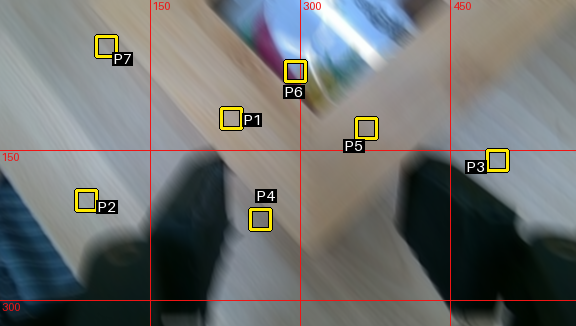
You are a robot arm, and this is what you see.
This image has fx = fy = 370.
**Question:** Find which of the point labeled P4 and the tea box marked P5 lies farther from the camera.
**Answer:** the point labeled P4

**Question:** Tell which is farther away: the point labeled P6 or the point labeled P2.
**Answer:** the point labeled P2

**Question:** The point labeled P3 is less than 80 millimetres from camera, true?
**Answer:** no

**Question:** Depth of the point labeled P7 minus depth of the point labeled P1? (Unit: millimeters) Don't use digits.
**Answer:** one hundred millimetres

